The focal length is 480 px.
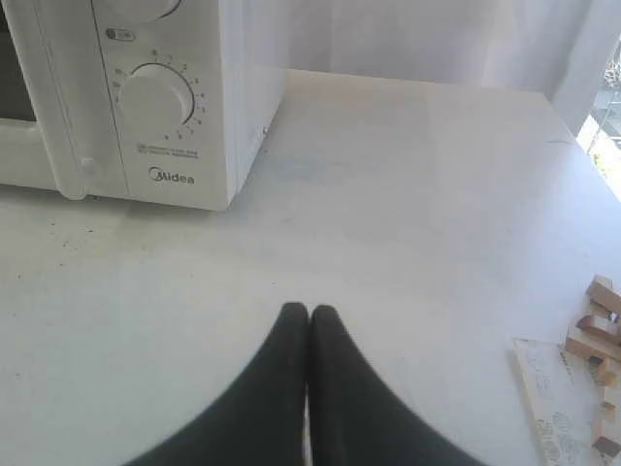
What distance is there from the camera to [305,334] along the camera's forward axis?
9.8 cm

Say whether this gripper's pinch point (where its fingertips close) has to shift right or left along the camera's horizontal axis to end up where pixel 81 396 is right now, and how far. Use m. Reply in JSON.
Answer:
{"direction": "left", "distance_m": 0.129}

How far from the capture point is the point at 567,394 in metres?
0.278

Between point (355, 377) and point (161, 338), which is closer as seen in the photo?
point (355, 377)

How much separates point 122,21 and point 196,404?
0.762ft

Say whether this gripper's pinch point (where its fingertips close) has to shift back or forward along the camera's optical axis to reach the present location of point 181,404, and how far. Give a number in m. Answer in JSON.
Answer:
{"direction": "forward", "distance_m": 0.151}

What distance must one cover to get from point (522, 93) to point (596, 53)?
0.113 m

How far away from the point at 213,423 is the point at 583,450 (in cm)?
25.8

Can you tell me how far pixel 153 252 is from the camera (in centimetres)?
37.6

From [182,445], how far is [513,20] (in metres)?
0.750

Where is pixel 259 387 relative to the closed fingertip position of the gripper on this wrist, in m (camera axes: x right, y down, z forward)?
(-0.008, -0.003, -0.042)

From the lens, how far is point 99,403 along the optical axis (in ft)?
0.891

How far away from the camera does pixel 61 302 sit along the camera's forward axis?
33.3 cm

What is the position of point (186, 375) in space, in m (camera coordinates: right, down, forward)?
(-0.073, 0.097, 0.286)

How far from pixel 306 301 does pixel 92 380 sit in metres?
0.140

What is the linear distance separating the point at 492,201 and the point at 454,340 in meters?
0.180

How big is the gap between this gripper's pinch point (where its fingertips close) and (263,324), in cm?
20.4

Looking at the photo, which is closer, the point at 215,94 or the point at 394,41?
the point at 215,94

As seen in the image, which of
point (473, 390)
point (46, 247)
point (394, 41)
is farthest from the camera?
point (394, 41)

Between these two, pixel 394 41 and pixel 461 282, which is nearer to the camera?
pixel 461 282

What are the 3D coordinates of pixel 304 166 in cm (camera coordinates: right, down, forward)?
(-0.5, -4.6, 49.0)

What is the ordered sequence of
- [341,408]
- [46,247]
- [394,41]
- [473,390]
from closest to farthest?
[341,408] < [473,390] < [46,247] < [394,41]

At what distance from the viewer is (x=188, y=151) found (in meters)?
0.356

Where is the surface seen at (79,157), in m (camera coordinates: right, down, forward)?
(-0.173, -0.040, 0.362)

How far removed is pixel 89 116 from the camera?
0.341 metres

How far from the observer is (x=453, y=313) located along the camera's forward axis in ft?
1.088

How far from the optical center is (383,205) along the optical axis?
17.20 inches
